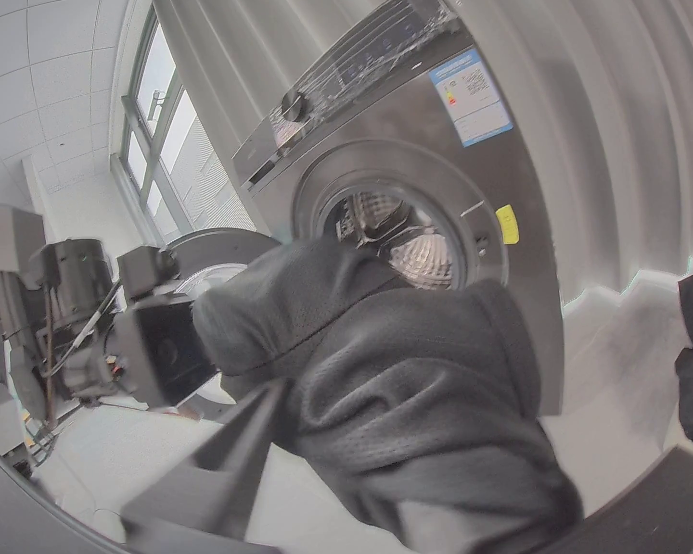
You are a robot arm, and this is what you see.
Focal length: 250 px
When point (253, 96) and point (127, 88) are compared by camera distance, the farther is point (127, 88).
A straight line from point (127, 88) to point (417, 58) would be 343 cm long.
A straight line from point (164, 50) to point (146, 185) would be 196 cm long.
